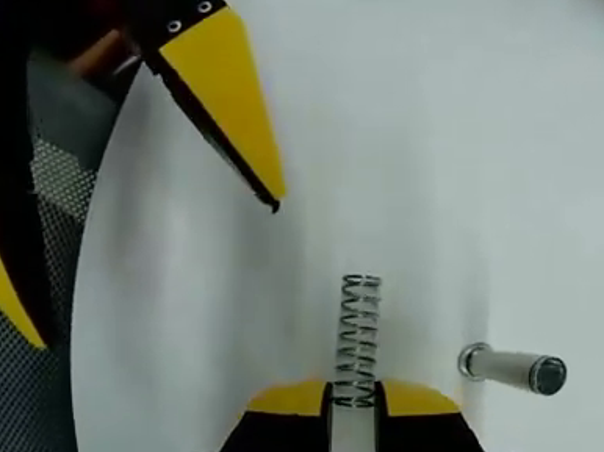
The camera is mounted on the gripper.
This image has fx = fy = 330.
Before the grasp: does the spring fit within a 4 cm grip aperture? yes
